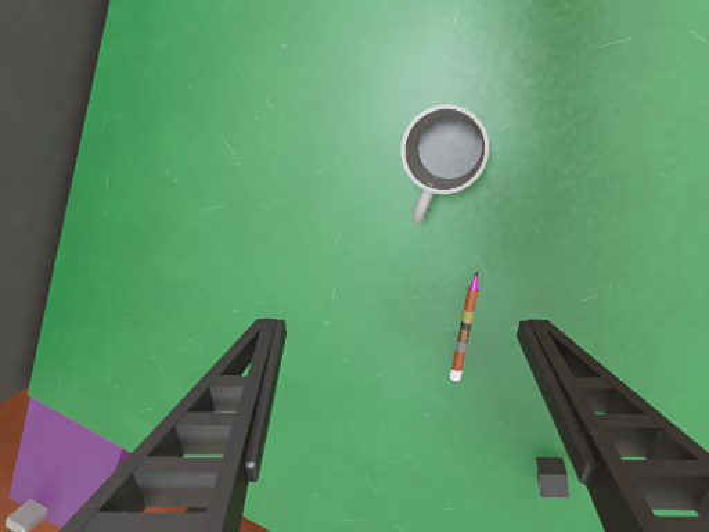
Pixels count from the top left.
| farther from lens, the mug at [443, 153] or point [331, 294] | point [331, 294] |
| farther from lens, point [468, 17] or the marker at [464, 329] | the marker at [464, 329] |
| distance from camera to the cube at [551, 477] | 0.504m |
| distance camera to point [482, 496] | 0.561m |
